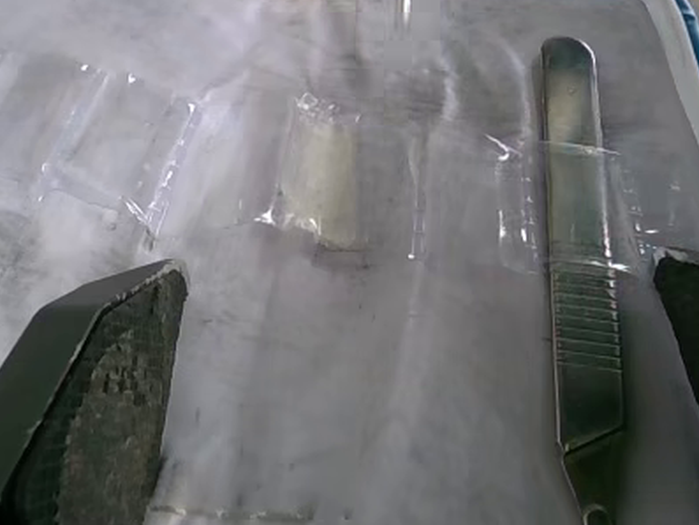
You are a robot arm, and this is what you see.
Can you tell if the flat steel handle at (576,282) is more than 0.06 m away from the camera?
yes
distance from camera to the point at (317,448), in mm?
about 85 mm
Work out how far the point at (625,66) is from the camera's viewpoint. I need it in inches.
about 5.1 in
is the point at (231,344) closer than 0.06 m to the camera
no
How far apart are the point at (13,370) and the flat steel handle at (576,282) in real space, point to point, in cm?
about 7.2 cm
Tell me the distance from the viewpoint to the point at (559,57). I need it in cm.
about 13.0 cm
